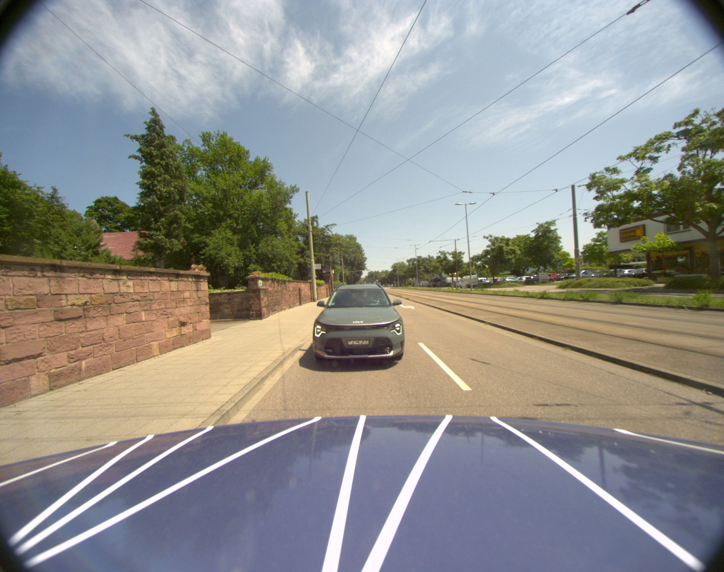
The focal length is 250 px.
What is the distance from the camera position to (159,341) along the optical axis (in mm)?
5732

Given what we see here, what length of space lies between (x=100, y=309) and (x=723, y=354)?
11462 millimetres

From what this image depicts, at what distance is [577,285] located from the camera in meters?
25.1

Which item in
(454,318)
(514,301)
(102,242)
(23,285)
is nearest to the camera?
(23,285)

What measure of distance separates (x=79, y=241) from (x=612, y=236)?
50.8 meters

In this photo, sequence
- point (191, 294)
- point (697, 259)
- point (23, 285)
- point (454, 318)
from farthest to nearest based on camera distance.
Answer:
point (697, 259) > point (454, 318) > point (191, 294) > point (23, 285)

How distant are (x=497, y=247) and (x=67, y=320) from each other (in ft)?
149

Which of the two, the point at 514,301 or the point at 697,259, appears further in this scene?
the point at 697,259

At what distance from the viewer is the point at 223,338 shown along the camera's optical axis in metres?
8.46

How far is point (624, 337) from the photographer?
21.0ft

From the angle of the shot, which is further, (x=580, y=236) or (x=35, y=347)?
(x=580, y=236)

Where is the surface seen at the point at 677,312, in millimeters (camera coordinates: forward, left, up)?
(8982, -11108, -843)

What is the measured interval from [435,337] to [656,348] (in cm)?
468

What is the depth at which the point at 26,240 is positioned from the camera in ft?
80.4

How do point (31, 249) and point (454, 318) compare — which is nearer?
point (454, 318)

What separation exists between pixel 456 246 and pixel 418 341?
57367 mm

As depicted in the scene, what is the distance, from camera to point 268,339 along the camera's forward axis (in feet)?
26.4

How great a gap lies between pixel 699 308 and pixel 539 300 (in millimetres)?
7279

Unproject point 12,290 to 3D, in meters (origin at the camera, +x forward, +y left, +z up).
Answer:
(3.40, 4.69, -0.02)

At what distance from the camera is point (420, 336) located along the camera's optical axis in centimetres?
810

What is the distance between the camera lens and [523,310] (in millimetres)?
12409

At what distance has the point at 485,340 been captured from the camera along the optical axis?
7343mm

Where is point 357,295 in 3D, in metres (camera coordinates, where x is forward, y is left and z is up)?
(6.27, 0.14, -0.16)
